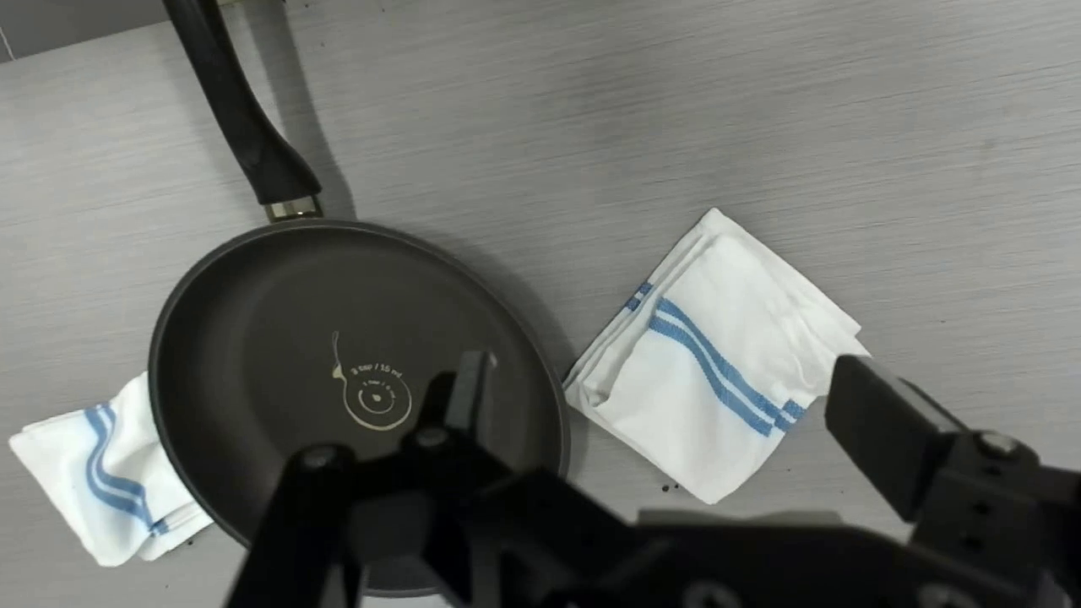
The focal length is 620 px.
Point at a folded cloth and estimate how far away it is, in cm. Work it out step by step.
Position in the image: (717, 354)
Edges: (639, 453), (797, 271)
Size in pixels = sqrt((797 - 639)^2 + (453 - 271)^2) = 241 px
Actual size: about 17.6 cm
Distance = focal length * actual size / size in pixels = 620 * 17.6 / 241 = 45.3 cm
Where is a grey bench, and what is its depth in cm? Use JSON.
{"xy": [845, 127], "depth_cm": 39.0}
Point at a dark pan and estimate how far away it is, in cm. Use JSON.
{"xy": [303, 313], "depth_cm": 48.4}
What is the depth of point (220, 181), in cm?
45.9
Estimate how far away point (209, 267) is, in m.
0.435
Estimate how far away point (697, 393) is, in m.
0.450
